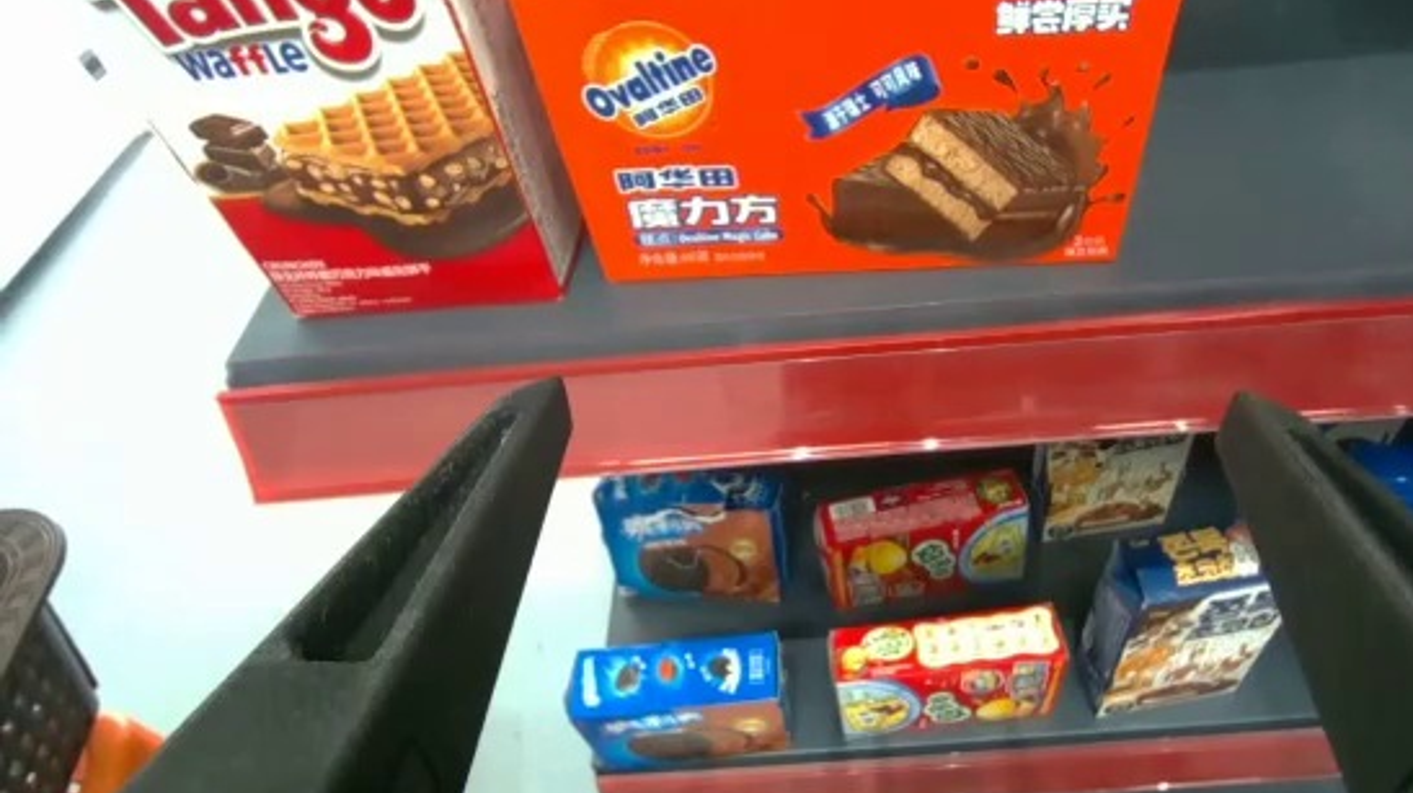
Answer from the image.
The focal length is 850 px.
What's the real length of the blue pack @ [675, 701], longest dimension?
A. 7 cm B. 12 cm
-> B. 12 cm
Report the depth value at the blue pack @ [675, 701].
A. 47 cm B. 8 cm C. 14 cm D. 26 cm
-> A. 47 cm
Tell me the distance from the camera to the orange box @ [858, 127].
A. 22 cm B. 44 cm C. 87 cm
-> A. 22 cm
